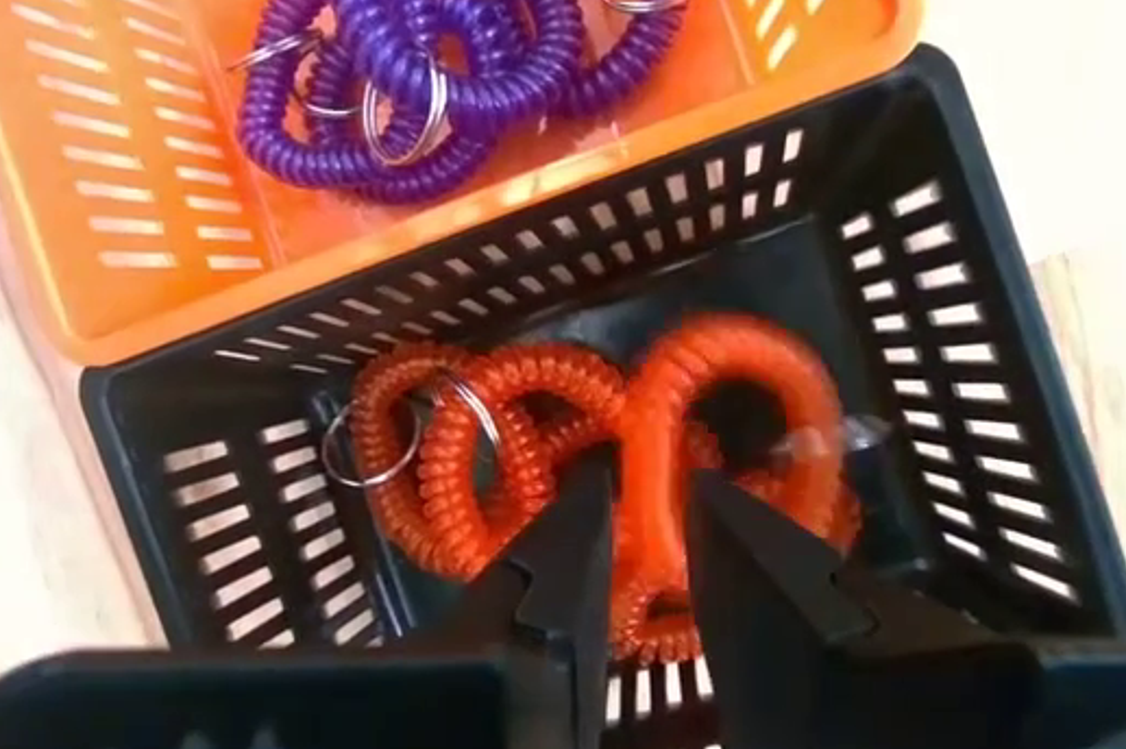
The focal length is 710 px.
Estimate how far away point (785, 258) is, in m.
0.157
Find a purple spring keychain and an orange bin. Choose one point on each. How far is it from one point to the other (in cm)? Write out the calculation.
Purple spring keychain: pixel (406, 164), depth ≈ 14.8 cm
Orange bin: pixel (164, 238), depth ≈ 14.6 cm
Gap in the image plane ≈ 5.2 cm
Depth gap = 14.8 − 14.6 = 0.2 cm
Total distance = √(gap in the image plane² + depth gap²) = √(5.2² + 0.2²) = 5.2 cm
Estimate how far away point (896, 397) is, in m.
0.149
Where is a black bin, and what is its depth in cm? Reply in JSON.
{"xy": [822, 223], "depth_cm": 15.3}
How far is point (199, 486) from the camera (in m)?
0.136
